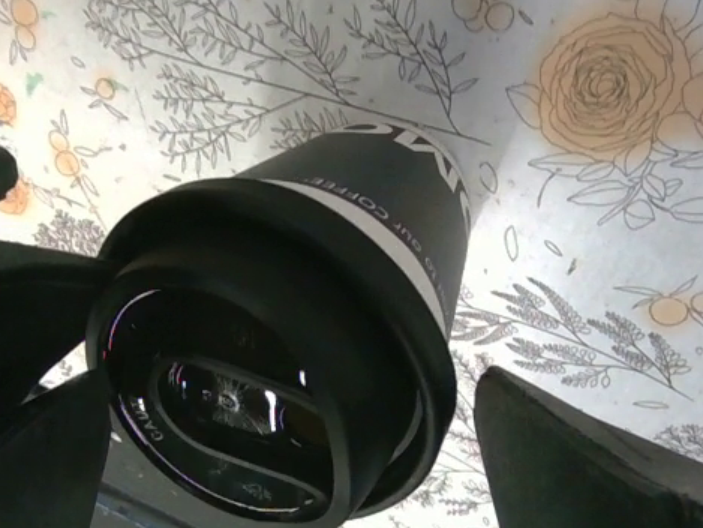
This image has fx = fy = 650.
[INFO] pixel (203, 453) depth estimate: 14 centimeters
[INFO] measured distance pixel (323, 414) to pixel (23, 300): 6 centimeters
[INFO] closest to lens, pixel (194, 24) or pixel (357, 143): pixel (357, 143)
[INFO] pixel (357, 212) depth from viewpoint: 14 centimeters
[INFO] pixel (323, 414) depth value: 12 centimeters
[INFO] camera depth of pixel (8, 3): 25 centimeters
